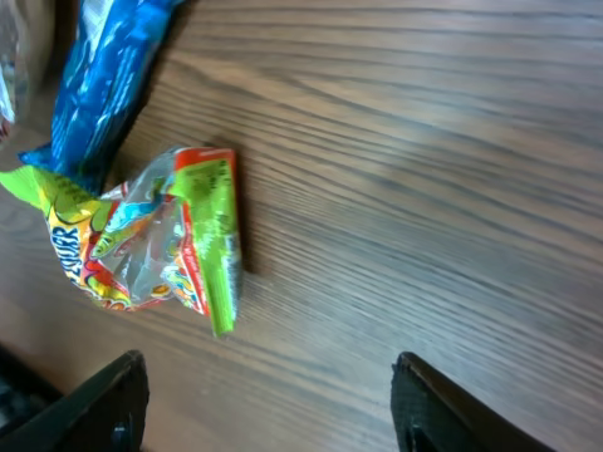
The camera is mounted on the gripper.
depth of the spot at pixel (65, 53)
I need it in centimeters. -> about 26.8 centimetres
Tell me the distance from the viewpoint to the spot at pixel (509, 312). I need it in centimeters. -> about 20.1 centimetres
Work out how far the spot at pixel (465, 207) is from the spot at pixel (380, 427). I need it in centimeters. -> about 14.8 centimetres
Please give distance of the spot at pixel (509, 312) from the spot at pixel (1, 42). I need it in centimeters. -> about 31.6 centimetres
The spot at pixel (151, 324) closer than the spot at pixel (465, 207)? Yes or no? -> no
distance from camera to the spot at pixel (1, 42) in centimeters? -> about 22.6 centimetres
